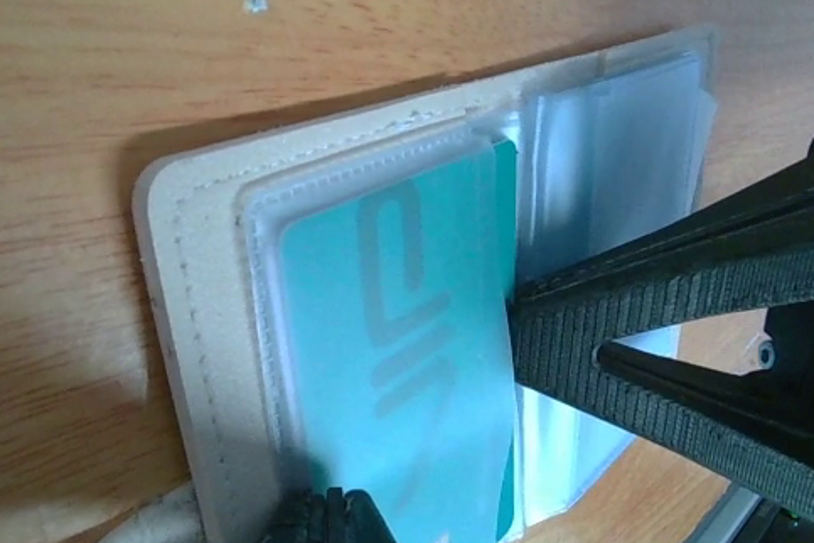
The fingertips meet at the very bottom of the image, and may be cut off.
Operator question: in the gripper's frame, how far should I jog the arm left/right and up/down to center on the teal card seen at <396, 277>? It's 10 millimetres right and 31 millimetres up.
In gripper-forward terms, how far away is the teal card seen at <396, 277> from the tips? Still 19 millimetres.
